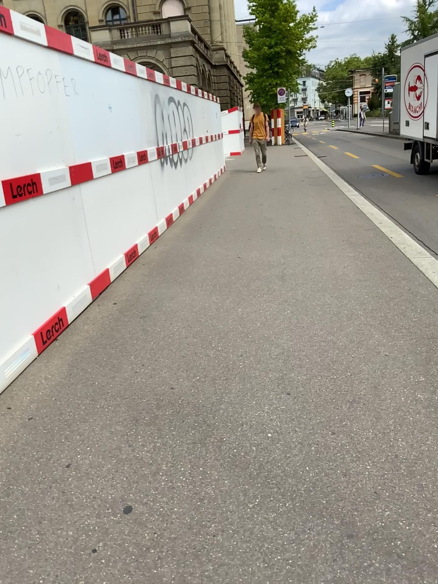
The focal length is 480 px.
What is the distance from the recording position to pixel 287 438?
2207 mm

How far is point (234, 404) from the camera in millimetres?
2498

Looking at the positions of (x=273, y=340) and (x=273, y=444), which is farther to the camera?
(x=273, y=340)

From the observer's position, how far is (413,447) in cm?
211

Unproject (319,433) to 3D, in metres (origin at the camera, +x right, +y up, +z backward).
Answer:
(0.46, -0.66, -2.23)

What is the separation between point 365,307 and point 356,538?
7.18 ft

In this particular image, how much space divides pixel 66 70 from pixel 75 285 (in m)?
1.70

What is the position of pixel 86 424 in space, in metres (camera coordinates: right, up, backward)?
(-0.66, -0.66, -2.40)

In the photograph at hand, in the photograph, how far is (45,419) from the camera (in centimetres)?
245

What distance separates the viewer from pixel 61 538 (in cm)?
174

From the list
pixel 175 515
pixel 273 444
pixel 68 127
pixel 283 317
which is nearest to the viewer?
pixel 175 515

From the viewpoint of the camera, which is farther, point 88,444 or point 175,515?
point 88,444

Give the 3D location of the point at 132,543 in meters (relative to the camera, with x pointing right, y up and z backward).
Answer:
(-0.31, -0.89, -1.70)

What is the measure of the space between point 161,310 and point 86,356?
2.80ft

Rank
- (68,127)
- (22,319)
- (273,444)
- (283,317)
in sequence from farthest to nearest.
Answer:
(68,127)
(283,317)
(22,319)
(273,444)

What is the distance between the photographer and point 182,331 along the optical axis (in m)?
3.43

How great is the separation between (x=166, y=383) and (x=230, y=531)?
112 centimetres

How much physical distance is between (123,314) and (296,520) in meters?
2.37

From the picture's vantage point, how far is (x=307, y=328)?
3342 mm

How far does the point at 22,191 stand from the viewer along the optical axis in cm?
314

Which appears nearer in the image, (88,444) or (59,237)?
(88,444)

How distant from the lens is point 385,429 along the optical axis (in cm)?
224

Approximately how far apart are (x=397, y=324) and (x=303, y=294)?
33.8 inches
